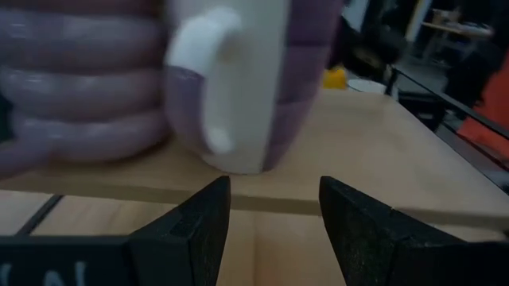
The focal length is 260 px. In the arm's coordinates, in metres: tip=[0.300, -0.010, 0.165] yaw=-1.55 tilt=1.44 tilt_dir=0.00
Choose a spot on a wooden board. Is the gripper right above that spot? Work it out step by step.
Wooden board: at (364, 144)
Where the gripper would land: (272, 234)
Offset right in the picture ~ 0.080 m
Offset up in the picture ~ 0.096 m
Picture right, in the arm's axes = (cos(yaw), sin(yaw)) = (cos(-1.55), sin(-1.55)) = (0.021, -1.000)
Picture up, in the arm's axes = (-sin(yaw), cos(yaw)) = (1.000, 0.021)
Move = offset right * picture right + offset up * picture up = 0.080 * (0.021, -1.000) + 0.096 * (1.000, 0.021) = (0.098, -0.078) m
Target = tip + move = (0.300, -0.010) + (0.098, -0.078) = (0.398, -0.088) m
Distance to move = sqrt(0.098**2 + (-0.078)**2) = 0.125 m
Lined up (within 0.02 m)? 0.125 >= 0.02, so no
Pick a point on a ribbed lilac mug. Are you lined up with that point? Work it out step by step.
Ribbed lilac mug: at (248, 52)
Where the gripper would land: (272, 234)
Offset right in the picture ~ -0.019 m
Offset up in the picture ~ 0.021 m
Picture right, in the arm's axes = (cos(yaw), sin(yaw)) = (cos(-1.55), sin(-1.55)) = (0.021, -1.000)
Picture up, in the arm's axes = (-sin(yaw), cos(yaw)) = (1.000, 0.021)
Move = offset right * picture right + offset up * picture up = -0.019 * (0.021, -1.000) + 0.021 * (1.000, 0.021) = (0.021, 0.019) m
Target = tip + move = (0.300, -0.010) + (0.021, 0.019) = (0.321, 0.009) m
Distance to move = sqrt(0.021**2 + 0.019**2) = 0.028 m
Lined up (within 0.02 m)? 0.028 >= 0.02, so no
